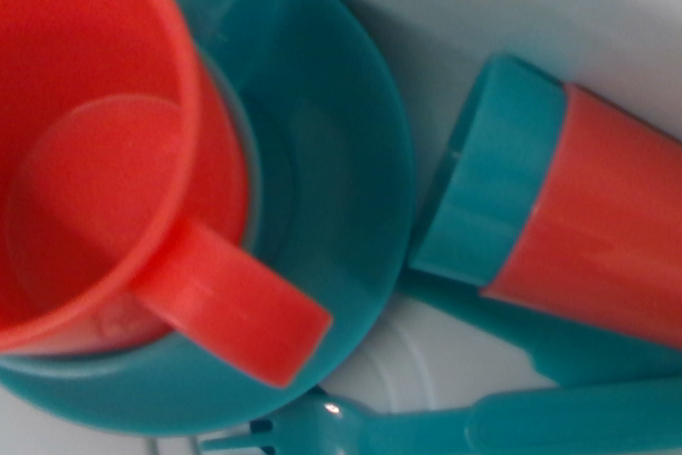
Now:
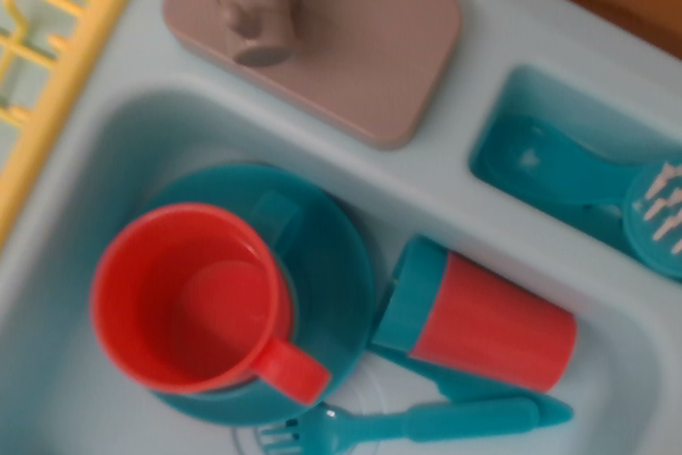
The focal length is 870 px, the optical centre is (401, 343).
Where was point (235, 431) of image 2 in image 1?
[154, 443]
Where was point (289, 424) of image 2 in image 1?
[256, 429]
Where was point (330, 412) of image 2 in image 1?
[332, 407]
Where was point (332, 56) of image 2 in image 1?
out of view
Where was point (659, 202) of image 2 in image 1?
out of view
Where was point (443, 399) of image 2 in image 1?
[544, 384]
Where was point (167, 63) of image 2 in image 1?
out of view
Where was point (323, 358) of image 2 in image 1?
[318, 303]
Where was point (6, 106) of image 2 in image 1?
out of view
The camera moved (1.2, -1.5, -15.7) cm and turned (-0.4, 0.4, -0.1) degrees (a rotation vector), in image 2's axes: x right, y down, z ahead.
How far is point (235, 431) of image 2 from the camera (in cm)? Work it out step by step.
In image 1: (154, 443)
Lens distortion: small
Without the rotation = (154, 443) rotated by (0.4, -0.4, 0.1) degrees = (147, 437)
Shift in x = 147 − 235 = -88 px
Pixels from centre = 147 − 401 = -254 px
Depth = (focal length × move right − pixels from centre × move ahead) / shift = (870 × 1.2 − (-254) × (-15.7)) / (-88) = (1044 − 3987.8) / (-88) = -2943.8 / (-88) = 33.5 cm
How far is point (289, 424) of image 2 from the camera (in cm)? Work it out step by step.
In image 1: (256, 429)
Lens distortion: small
Without the rotation = (256, 429) rotated by (0.4, -0.4, 0.1) degrees = (250, 423)
Shift in x = 250 − 289 = -39 px
Pixels from centre = 250 − 401 = -151 px
Depth = (focal length × move right − pixels from centre × move ahead) / shift = (870 × 1.2 − (-151) × (-15.7)) / (-39) = (1044 − 2370.7) / (-39) = -1326.7 / (-39) = 34.0 cm
